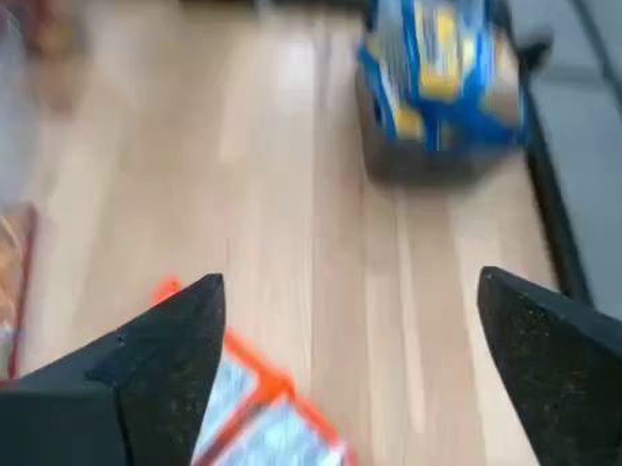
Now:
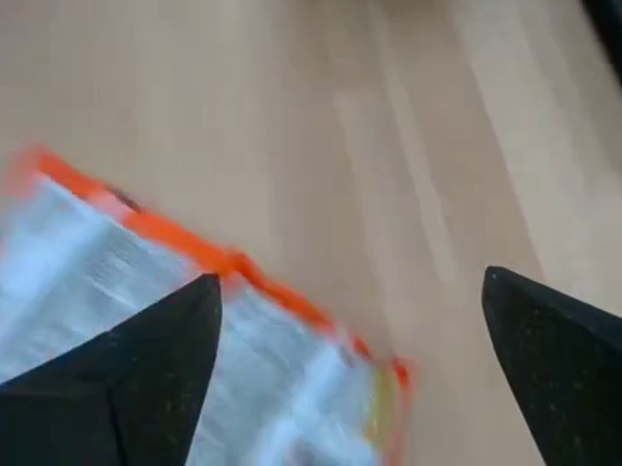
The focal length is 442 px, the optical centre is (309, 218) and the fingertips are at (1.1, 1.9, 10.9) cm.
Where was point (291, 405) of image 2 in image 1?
out of view
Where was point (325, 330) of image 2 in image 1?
[331, 445]
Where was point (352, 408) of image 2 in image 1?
out of view
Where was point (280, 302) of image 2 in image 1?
[307, 417]
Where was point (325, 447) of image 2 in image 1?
out of view
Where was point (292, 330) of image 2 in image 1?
[313, 441]
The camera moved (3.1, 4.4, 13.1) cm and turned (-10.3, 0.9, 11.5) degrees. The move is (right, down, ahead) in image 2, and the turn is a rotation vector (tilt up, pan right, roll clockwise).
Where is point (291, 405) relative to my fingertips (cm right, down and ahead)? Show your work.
Same point in image 1: out of view, so can't triangulate
Depth by eye ≈ 17.8 cm
Right of the camera = (x − centre x) × depth ÷ focal length = (291 − 309) × 17.8 ÷ 442 = -0.7 cm
Down from the camera = (y − centre y) × depth ÷ focal length = (405 − 218) × 17.8 ÷ 442 = 7.5 cm
Offset = (right, down, depth) − fingertips = (-0.7, 7.5, 17.8) − (1.1, 1.9, 10.9) = (-1.8, 5.6, 6.9) cm
Would closing now pinch that exact spot? no
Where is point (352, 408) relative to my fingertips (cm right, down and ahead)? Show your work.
Same point in image 1: out of view, so can't triangulate
Depth by eye ≈ 18.4 cm
Right of the camera = (x − centre x) × depth ÷ focal length = (352 − 309) × 18.4 ÷ 442 = 1.8 cm
Down from the camera = (y − centre y) × depth ÷ focal length = (408 − 218) × 18.4 ÷ 442 = 7.9 cm
Offset = (right, down, depth) − fingertips = (1.8, 7.9, 18.4) − (1.1, 1.9, 10.9) = (0.7, 6.0, 7.5) cm
Would closing now pinch that exact spot? no
